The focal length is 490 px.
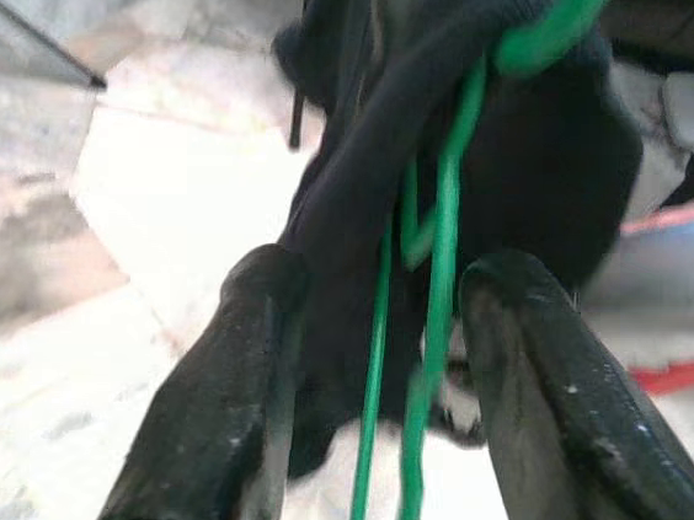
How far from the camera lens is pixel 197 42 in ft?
3.708

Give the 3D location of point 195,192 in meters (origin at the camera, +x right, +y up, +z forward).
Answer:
(-0.302, 0.133, 0.962)

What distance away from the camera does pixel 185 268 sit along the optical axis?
89.6 cm

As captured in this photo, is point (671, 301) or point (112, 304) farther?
point (112, 304)

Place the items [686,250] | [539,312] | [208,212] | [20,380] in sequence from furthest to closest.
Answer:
[208,212] → [20,380] → [686,250] → [539,312]

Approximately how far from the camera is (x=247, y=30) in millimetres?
1170

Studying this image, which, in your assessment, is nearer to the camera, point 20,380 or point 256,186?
point 20,380

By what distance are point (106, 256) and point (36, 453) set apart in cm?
33.6

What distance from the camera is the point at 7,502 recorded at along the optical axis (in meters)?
0.701

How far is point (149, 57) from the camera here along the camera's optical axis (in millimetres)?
1093

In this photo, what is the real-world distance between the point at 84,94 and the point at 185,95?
0.208 meters

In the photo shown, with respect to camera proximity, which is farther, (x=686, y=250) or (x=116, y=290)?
(x=116, y=290)

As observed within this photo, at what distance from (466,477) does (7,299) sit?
837 millimetres

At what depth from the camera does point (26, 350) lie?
79.6 cm

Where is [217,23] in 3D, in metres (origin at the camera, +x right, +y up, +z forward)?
(-0.314, 0.569, 1.164)

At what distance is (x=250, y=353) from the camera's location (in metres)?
0.063

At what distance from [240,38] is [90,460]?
3.090ft

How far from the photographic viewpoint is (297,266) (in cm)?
9.1

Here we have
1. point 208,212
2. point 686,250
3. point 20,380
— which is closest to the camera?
point 686,250

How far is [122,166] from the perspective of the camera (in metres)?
0.962

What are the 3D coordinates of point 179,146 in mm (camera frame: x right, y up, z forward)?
(-347, 233, 1000)

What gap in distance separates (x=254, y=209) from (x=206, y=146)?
17.5 centimetres

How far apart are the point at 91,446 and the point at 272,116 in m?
0.722
